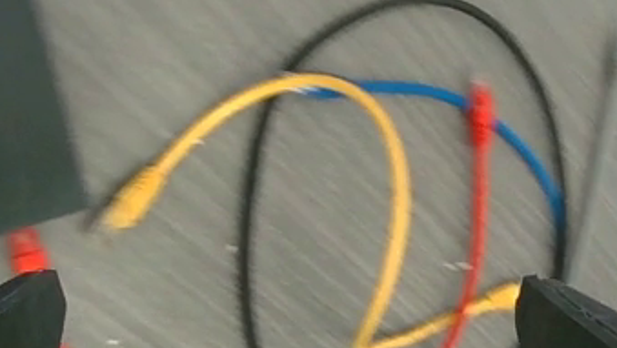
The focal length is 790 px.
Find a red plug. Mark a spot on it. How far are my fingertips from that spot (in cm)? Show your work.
Where the fingertips would meet: pixel (285, 295), depth ≈ 14.9 cm
Red plug: pixel (481, 101), depth ≈ 47.1 cm
Forward = object depth - fingertip depth = 47.1 - 14.9 = 32.2 cm
Right of the fingertips ≈ 11.1 cm
Down from the fingertips ≈ -7.7 cm
Straight-line distance = √(forward² + right² + down²) = √(32.2² + 11.1² + (-7.7)²) = 34.9 cm
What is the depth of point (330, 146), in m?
0.427
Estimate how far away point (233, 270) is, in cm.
39.4
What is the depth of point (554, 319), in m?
0.131
